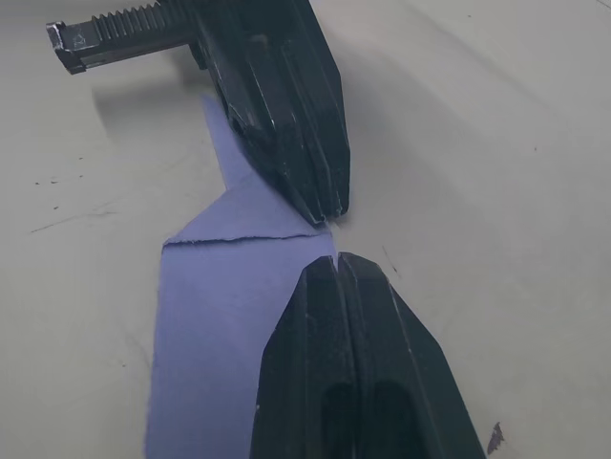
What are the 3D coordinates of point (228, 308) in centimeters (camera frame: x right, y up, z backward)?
(-2.0, -2.1, -9.8)

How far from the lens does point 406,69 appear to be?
0.546 feet

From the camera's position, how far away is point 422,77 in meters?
0.16

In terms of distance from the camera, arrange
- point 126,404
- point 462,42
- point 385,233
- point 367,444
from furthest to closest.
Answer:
point 462,42
point 385,233
point 126,404
point 367,444

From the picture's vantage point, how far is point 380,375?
0.190 ft

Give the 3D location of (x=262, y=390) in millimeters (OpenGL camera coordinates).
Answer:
(-7, -27, -61)

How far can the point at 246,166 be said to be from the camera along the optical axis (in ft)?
0.40

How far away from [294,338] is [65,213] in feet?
0.31

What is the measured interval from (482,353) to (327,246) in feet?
0.17

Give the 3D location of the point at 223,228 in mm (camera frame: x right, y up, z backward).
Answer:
(-24, 0, -108)

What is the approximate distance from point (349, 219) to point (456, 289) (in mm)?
39

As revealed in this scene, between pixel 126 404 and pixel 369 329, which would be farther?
pixel 126 404

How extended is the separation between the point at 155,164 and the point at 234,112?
0.118 ft

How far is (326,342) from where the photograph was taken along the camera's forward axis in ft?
0.21

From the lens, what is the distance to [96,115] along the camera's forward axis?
13.9 centimetres

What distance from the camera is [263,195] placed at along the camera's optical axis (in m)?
0.12

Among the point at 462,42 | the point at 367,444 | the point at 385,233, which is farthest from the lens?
the point at 462,42

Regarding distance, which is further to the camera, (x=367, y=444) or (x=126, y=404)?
(x=126, y=404)

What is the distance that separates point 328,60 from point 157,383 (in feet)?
0.33

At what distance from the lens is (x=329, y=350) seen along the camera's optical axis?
6.2 cm

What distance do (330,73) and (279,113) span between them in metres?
0.02

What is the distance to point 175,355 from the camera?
9.1 cm
